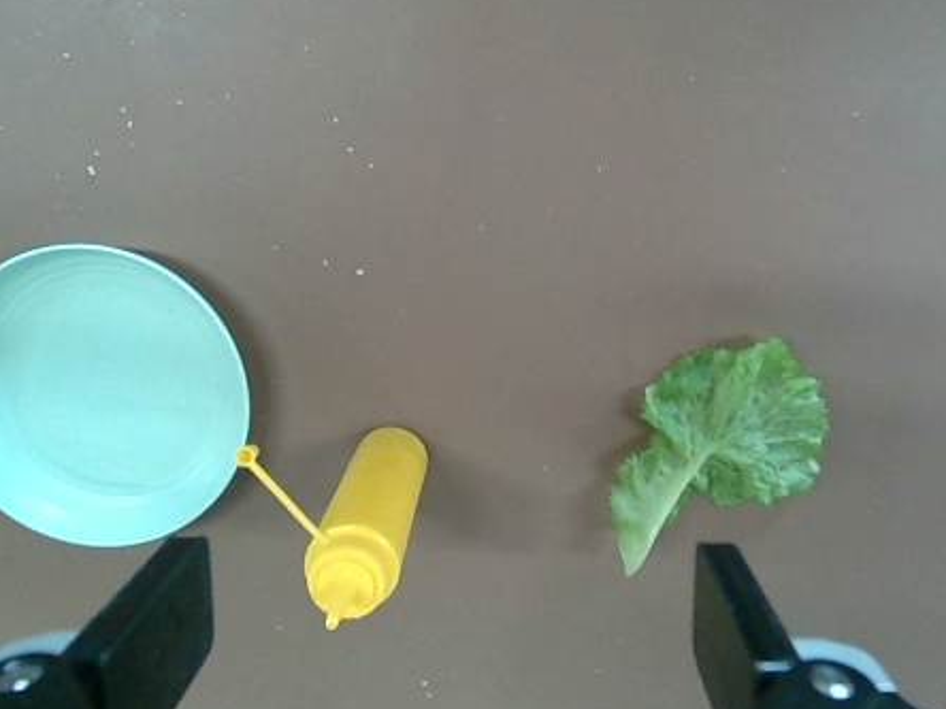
Laterally, the lettuce leaf lies away from the gripper tips by 6 inches right.
From the end effector fingertips to the yellow squeeze bottle it is 10 inches.
The distance between the lens and the lettuce leaf is 20 inches.
